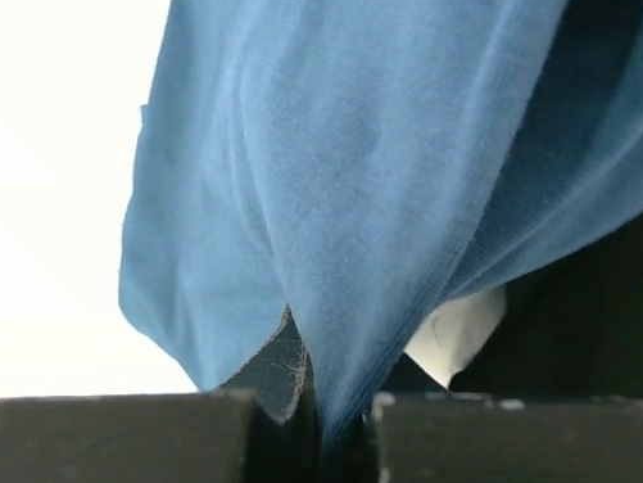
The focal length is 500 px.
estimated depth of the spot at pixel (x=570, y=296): 0.200 m
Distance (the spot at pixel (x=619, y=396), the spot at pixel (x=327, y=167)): 0.157 m
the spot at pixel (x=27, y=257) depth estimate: 0.328 m
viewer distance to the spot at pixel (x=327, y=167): 0.109 m
